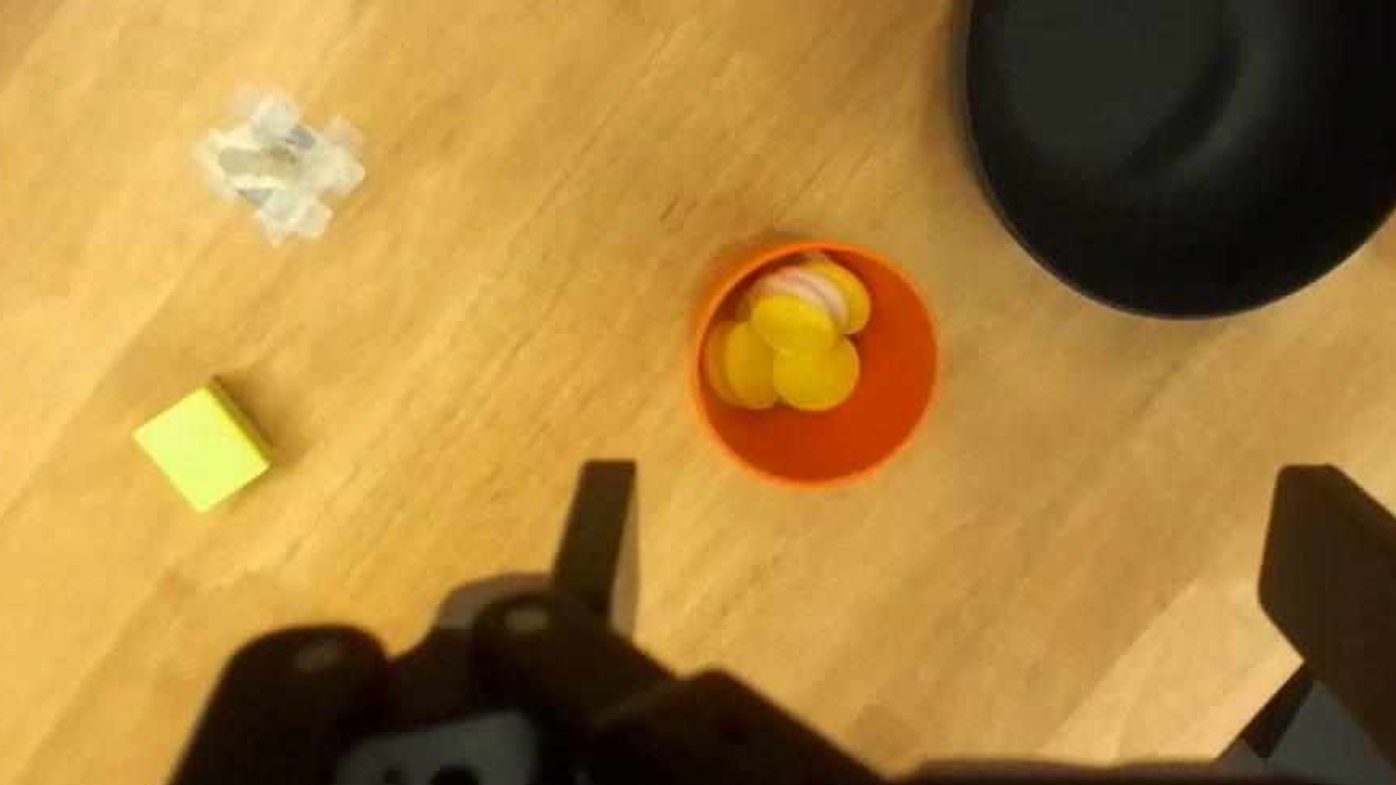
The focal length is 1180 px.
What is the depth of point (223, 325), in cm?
40.6
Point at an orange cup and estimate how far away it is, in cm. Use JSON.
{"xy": [811, 450], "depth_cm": 37.8}
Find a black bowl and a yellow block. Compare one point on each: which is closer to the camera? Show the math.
Black bowl: at (1210, 52), depth ≈ 43.1 cm
Yellow block: at (204, 445), depth ≈ 38.9 cm
Compare the depths: 38.9 < 43.1
Closer: yellow block
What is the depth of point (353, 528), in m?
0.432
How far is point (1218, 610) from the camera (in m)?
0.488
